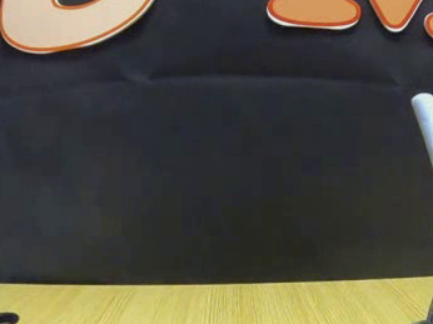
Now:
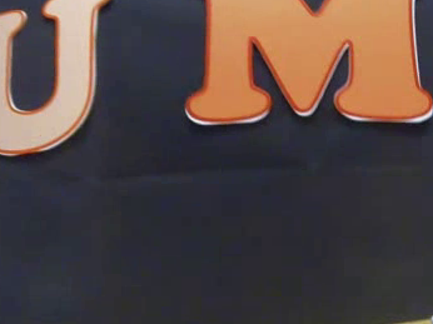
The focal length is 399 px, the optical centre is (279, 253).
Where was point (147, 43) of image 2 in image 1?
out of view
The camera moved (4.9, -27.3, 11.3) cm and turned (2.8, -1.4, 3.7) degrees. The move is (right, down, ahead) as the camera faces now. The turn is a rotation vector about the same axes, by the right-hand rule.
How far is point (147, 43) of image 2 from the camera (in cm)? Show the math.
Same point in image 1: out of view, so can't triangulate
Estimated depth ≈ 47.3 cm
